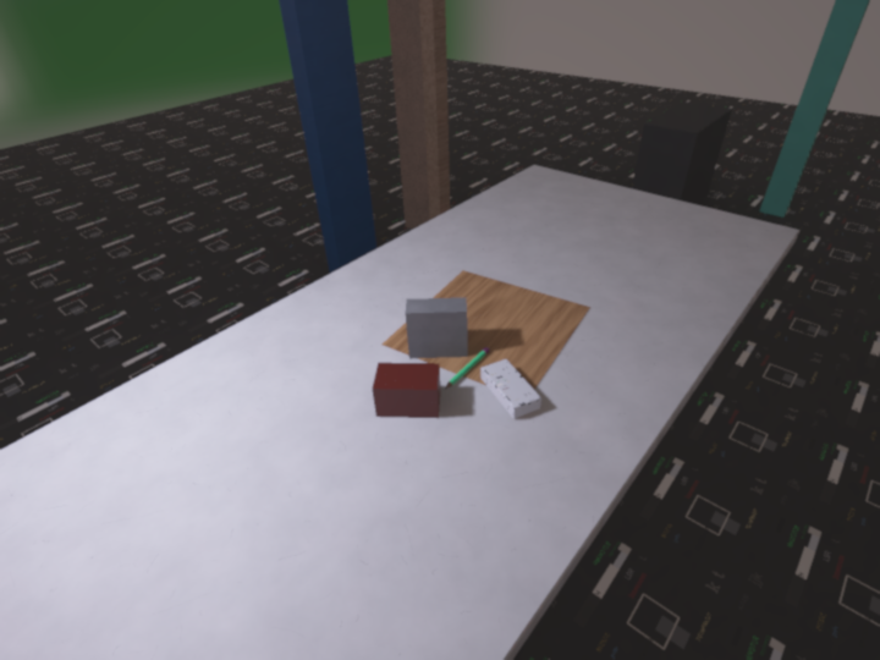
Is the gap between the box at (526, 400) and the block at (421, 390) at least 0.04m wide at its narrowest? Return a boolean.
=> True
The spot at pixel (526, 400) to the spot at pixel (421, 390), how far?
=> Around 0.14m
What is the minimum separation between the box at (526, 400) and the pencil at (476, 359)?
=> Around 0.02m
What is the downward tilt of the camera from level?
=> Around 37°
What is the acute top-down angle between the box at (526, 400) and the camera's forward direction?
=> Around 24°
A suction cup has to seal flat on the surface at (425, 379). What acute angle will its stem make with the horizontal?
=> Around 90°
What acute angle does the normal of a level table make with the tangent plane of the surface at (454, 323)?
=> Around 0°
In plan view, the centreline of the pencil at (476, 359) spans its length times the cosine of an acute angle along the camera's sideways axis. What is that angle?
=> Around 52°
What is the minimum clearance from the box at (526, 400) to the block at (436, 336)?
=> Around 0.05m
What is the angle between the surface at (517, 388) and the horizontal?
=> Around 0°
